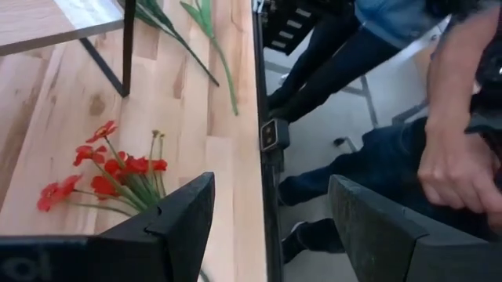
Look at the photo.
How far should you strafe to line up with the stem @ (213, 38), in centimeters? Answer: 8.6 centimeters to the left.
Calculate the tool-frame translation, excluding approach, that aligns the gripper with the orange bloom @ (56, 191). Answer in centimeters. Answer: The in-plane displacement from the gripper axis to the orange bloom @ (56, 191) amounts to 22.9 centimeters to the left and 9.1 centimeters down.
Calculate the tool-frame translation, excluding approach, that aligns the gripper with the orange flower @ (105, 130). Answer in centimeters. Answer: Move 17.9 centimeters to the left and 3.0 centimeters down.
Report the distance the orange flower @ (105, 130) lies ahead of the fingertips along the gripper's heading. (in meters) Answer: Roughly 0.179 meters.
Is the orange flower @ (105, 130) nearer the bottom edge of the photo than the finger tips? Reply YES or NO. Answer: NO.
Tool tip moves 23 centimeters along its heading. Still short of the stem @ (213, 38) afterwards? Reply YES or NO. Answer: YES.
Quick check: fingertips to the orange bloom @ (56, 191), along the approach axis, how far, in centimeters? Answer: 14.7 centimeters or so.
